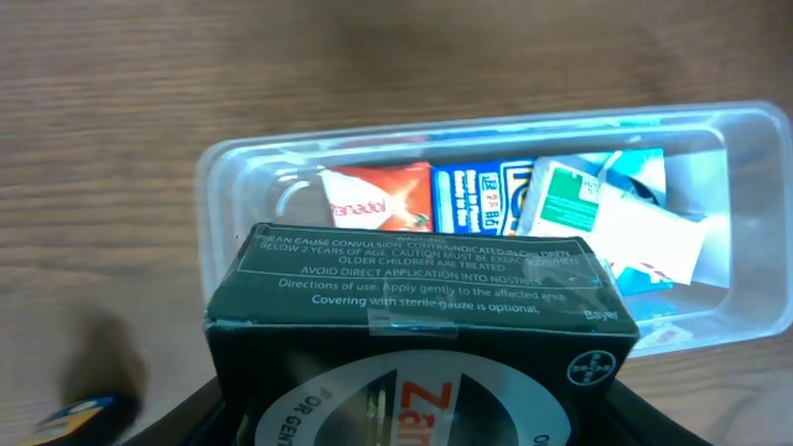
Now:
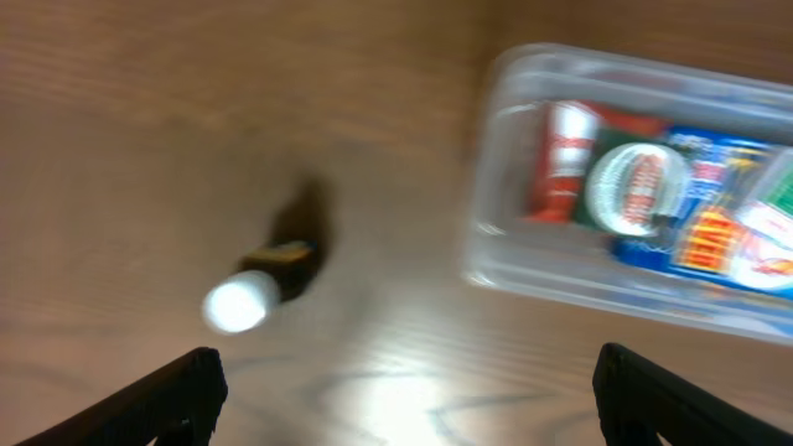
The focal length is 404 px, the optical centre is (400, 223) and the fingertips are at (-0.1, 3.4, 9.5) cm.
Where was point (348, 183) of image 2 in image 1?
[139, 315]
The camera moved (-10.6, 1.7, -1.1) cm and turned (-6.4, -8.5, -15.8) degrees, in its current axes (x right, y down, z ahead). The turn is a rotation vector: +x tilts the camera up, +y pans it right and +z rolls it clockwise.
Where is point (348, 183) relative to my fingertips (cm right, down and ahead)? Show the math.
In image 1: (139, 315)
Lens distortion: small
Corrected for the turn = (139, 315) rotated by (6.4, 8.5, 15.8) degrees = (211, 204)
Disparity in x = 211 - 348 = -137 px
Pixels from centre = 211 - 400 = -189 px
Depth = (focal length * move right - pixels from centre * move ahead) / disparity = (404 * (-10.6) - (-189) * (-1.1)) / (-137) = (-4282.4 - 207.9) / (-137) = -4490.3 / (-137) = 32.8 cm
Right of the camera = (x - centre x) * depth / focal length = (348 - 400) * 32.8 / 404 = -4.2 cm
Down from the camera = (y - centre y) * depth / focal length = (183 - 223) * 32.8 / 404 = -3.2 cm
From the fingertips = (right, down, depth) - fingertips = (-4.2, -3.2, 32.8) - (-0.1, 3.4, 9.5) = (-4.1, -6.6, 23.3) cm
If I closed now, would that point be between the fingertips? no
